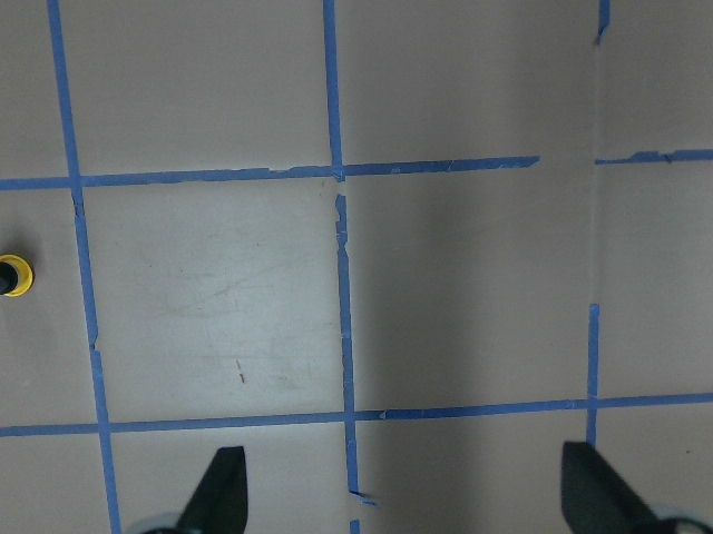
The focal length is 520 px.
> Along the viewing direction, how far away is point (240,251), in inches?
Approximately 19 inches.
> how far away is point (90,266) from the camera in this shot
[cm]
48 centimeters.
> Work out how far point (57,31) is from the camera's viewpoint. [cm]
45 centimeters from the camera.
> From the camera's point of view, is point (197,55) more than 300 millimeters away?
Yes
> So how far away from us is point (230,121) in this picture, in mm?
Maybe 467 millimeters.
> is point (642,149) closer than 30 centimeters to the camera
No
